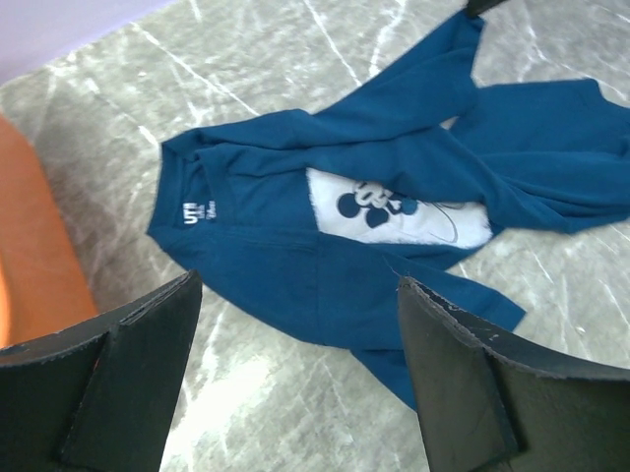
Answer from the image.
(1) Report the point-to-point distance between the spot at (x=306, y=112) and the spot at (x=462, y=62). I need it in centimeters. Answer in a sentence.
Solution: They're about 16.7 centimeters apart.
(2) camera to the spot at (x=462, y=62) distance pls
I need it in centimeters. Tell me briefly.
Solution: Maybe 38.6 centimeters.
(3) the spot at (x=392, y=364) further from lens than the spot at (x=115, y=185)
Reply YES or NO.
Solution: NO
